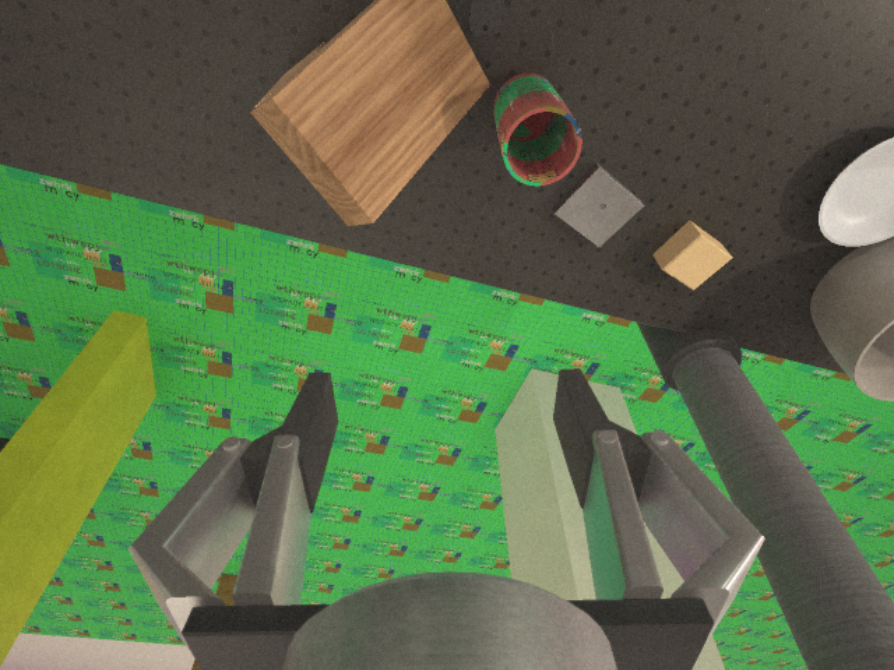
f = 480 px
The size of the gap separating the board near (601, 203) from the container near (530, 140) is 2.2 inches.
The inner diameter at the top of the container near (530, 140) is 1.9 inches.
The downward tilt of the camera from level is 48 deg.
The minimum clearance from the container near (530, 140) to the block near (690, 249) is 6.7 inches.
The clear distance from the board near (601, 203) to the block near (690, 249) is 2.1 inches.
